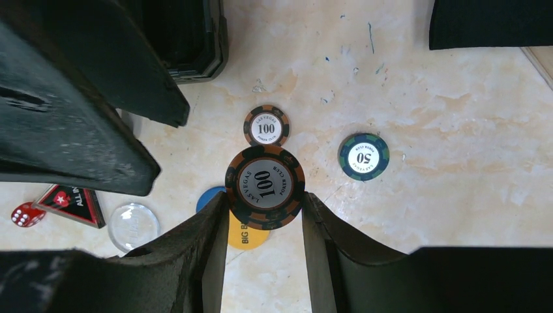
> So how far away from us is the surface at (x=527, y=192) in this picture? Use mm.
240 mm.
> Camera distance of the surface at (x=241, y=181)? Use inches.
5.4 in.
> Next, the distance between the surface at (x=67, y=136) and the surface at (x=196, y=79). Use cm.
15.6 cm.
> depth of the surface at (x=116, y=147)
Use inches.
3.2 in.
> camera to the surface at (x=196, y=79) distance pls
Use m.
0.224 m.
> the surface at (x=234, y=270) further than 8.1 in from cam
Yes.
